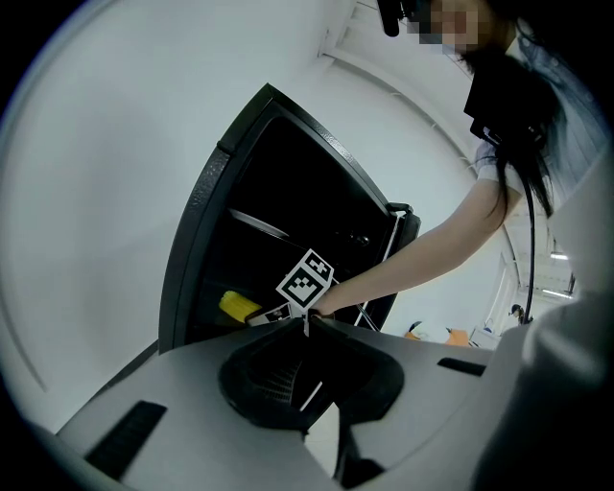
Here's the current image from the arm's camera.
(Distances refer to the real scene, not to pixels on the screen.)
Going straight from pixel (x=430, y=152) to pixel (x=402, y=151) covers 508mm.
The z-distance from the camera to pixel (x=357, y=237) is 339mm.
In the real scene, pixel (x=252, y=141) and pixel (x=197, y=233) are separated by 116mm, point to point.
